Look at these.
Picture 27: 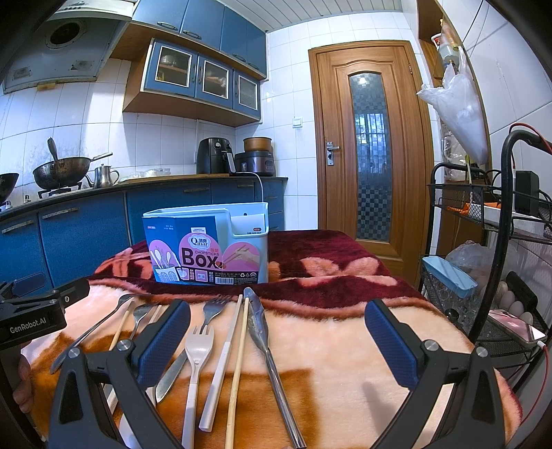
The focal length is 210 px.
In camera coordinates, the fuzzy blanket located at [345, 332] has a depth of 18.2 centimetres.
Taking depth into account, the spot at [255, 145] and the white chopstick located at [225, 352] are 157.5 centimetres apart.
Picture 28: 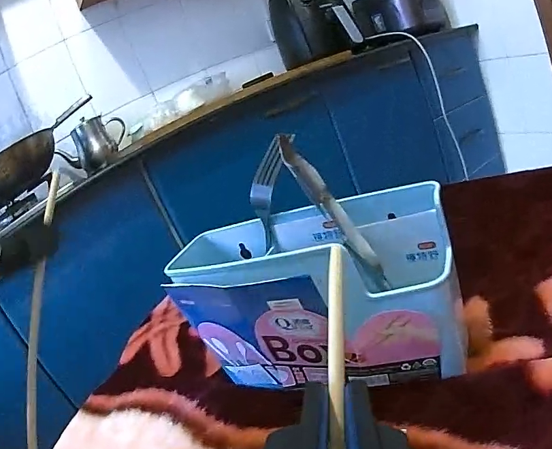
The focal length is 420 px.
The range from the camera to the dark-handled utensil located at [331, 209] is 27.0 centimetres.
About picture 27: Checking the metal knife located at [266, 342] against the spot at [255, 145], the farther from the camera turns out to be the spot at [255, 145].
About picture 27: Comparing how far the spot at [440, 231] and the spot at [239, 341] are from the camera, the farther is the spot at [440, 231].
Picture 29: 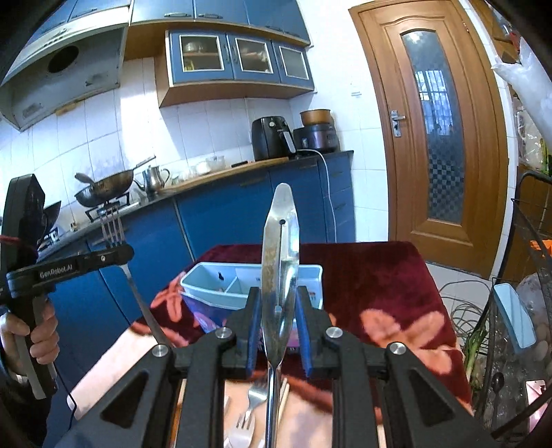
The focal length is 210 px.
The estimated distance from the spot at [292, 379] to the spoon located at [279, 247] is 19.5 centimetres.
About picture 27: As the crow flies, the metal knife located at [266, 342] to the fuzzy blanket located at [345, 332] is 7.6 centimetres.
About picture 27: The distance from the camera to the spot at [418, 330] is 16.2 centimetres.
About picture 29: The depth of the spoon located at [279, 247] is 12.7 centimetres.
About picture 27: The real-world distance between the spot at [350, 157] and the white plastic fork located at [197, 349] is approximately 152.1 centimetres.
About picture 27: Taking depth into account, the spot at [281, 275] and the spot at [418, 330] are 23.3 centimetres apart.
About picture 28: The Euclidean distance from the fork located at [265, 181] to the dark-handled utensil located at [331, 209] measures 5.5 centimetres.
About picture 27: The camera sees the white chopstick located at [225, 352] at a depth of 15.8 centimetres.
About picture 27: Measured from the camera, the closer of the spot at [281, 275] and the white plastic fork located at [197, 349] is the white plastic fork located at [197, 349].
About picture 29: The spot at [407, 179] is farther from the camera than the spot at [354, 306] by 84.5 centimetres.
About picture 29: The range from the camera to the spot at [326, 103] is 135.1 centimetres.
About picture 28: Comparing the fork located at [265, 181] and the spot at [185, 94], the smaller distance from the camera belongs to the fork located at [265, 181].
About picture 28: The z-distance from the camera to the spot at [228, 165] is 89.0 centimetres.
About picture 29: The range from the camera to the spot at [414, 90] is 84.3 centimetres.
